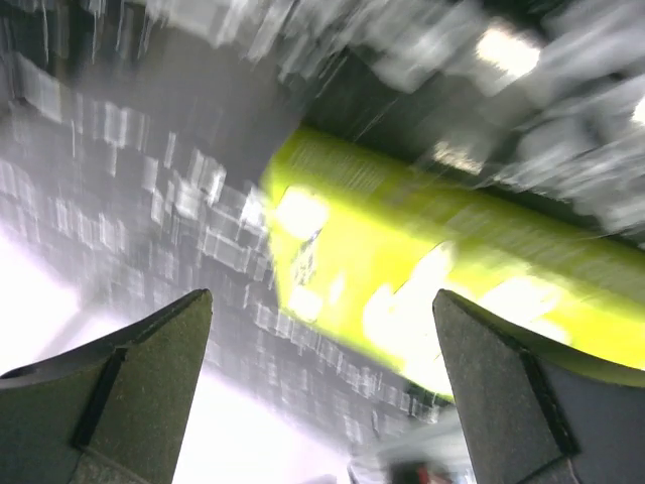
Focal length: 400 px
Depth to the surface at (159, 361), please. Give it in inches. Leave out the unit.
4.1
Is the surface at (366, 282) in excess of 6.1 inches from the lens?
yes
Is it more than 10 inches from the camera to the surface at (401, 322)?
no
